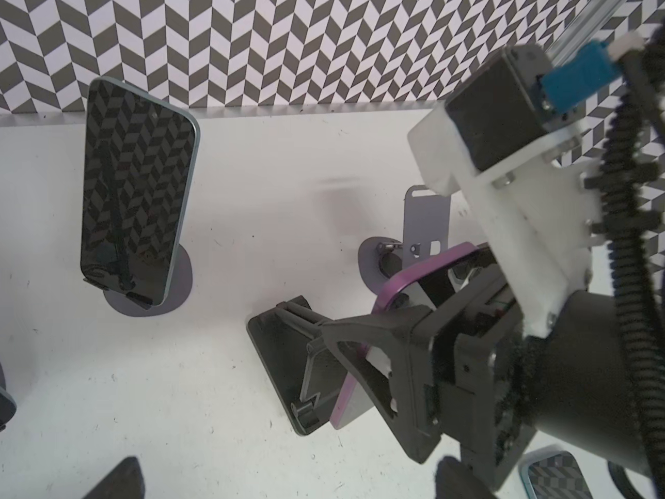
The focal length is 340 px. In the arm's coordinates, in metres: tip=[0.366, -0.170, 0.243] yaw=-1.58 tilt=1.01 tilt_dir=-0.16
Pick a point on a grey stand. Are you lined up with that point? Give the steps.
Grey stand: at (181, 282)
Where the gripper would land if lowered straight down: (216, 488)
Error right in the picture ≈ -0.050 m
Error up in the picture ≈ 0.167 m
Picture right, in the arm's axes = (cos(yaw), sin(yaw)) = (cos(-1.58), sin(-1.58)) = (-0.009, -1.000)
Picture up, in the arm's axes = (-sin(yaw), cos(yaw)) = (1.000, -0.009)
Move = error right * picture right + error up * picture up = -0.050 * (-0.009, -1.000) + 0.167 * (1.000, -0.009) = (0.167, 0.048) m
Goal = tip + move = (0.366, -0.170) + (0.167, 0.048) = (0.533, -0.122) m
Length of the move = sqrt(0.167^2 + 0.048^2) = 0.174 m
Lined up (within 0.02 m)? 0.174 >= 0.02, so no
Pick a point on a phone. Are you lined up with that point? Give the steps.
Phone: at (143, 136)
Where the gripper would land if lowered straight down: (216, 488)
Error right in the picture ≈ -0.075 m
Error up in the picture ≈ 0.180 m
Picture right, in the arm's axes = (cos(yaw), sin(yaw)) = (cos(-1.58), sin(-1.58)) = (-0.009, -1.000)
Picture up, in the arm's axes = (-sin(yaw), cos(yaw)) = (1.000, -0.009)
Move = error right * picture right + error up * picture up = -0.075 * (-0.009, -1.000) + 0.180 * (1.000, -0.009) = (0.181, 0.073) m
Goal = tip + move = (0.366, -0.170) + (0.181, 0.073) = (0.547, -0.097) m
Length of the move = sqrt(0.181^2 + 0.073^2) = 0.195 m
Lined up (within 0.02 m)? 0.195 >= 0.02, so no
